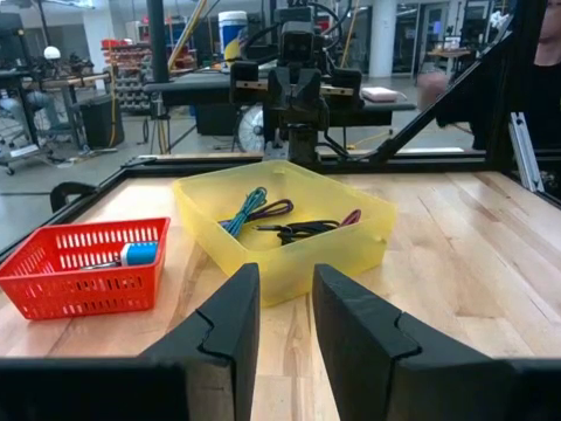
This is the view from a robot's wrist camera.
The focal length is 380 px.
**Taking the surface at (381, 358) as the reference, how far behind it is the surface at (404, 59) in depth, in cm? Answer in a sentence.**
The extra depth of the surface at (404, 59) over the surface at (381, 358) is 396.6 cm.

**At what distance from the camera does the surface at (369, 391) appear, in cm? Answer in a sentence.**
The z-distance from the camera to the surface at (369, 391) is 6.9 cm.

**For this image, determine the depth of the yellow bin at (283, 229). (in cm) Answer in a sentence.**
The yellow bin at (283, 229) sits 49.2 cm from the camera.

**What's the camera depth reading for the surface at (55, 287), in cm? Answer in a sentence.**
The z-distance from the camera to the surface at (55, 287) is 35.0 cm.

